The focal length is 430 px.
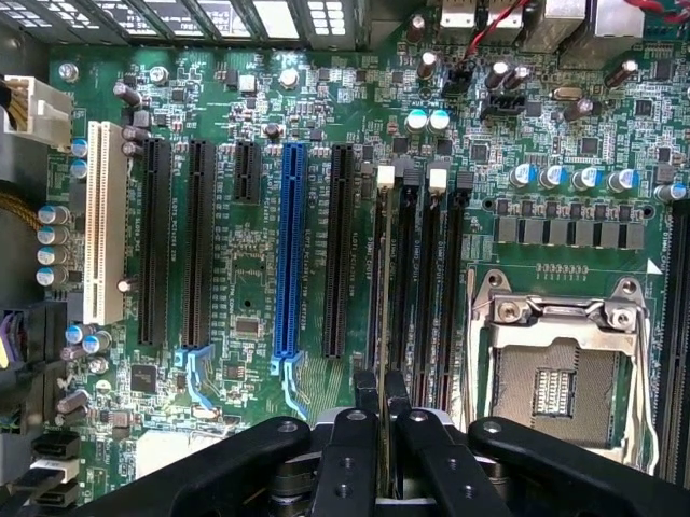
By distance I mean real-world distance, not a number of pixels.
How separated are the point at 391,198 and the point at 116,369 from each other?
0.481 ft

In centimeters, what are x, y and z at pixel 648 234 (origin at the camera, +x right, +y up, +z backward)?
(12.8, 1.2, -17.7)

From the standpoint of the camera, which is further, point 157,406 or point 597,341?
point 157,406

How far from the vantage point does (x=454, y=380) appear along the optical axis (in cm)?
18.2

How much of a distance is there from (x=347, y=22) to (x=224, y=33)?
5.4cm

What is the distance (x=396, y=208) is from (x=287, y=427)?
10.6 centimetres

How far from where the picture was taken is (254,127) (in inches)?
7.29

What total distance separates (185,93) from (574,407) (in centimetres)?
21.7

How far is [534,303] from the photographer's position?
177 mm

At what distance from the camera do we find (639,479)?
80 mm

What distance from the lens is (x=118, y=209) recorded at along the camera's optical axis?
182 millimetres

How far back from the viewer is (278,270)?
0.18 metres

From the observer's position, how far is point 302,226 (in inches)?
7.12

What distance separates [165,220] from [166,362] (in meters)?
0.06

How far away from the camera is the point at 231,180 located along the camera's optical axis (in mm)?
187

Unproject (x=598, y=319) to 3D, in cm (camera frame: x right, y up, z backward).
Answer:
(10.6, -2.3, -17.5)

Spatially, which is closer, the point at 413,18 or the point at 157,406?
the point at 413,18

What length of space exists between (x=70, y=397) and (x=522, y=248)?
0.685ft

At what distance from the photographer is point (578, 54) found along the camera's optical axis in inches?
6.51

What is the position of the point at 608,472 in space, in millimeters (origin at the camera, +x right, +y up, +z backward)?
(52, -42, -83)
